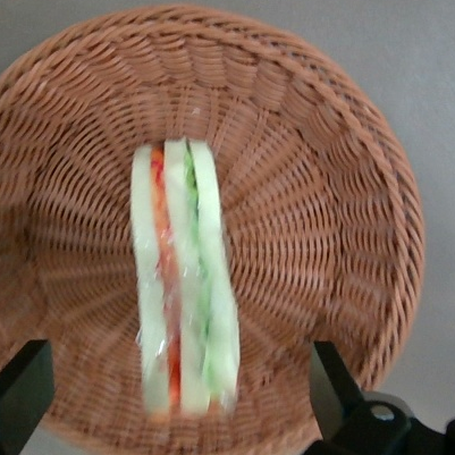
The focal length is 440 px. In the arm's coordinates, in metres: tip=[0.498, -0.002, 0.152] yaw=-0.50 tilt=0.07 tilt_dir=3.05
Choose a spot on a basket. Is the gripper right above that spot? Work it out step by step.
Basket: at (321, 205)
Where the gripper would land: (200, 289)
Error right in the picture ≈ 0.072 m
Error up in the picture ≈ 0.027 m
Picture right, in the arm's axes = (cos(yaw), sin(yaw)) = (cos(-0.50), sin(-0.50)) = (0.878, -0.479)
Picture up, in the arm's axes = (-sin(yaw), cos(yaw)) = (0.479, 0.878)
Move = error right × picture right + error up × picture up = 0.072 × (0.878, -0.479) + 0.027 × (0.479, 0.878) = (0.076, -0.011) m
Target = tip + move = (0.498, -0.002) + (0.076, -0.011) = (0.574, -0.013) m
Distance to move = √(0.076² + (-0.011)²) = 0.077 m
Lined up (within 0.02 m)? 0.077 ≥ 0.02, so no
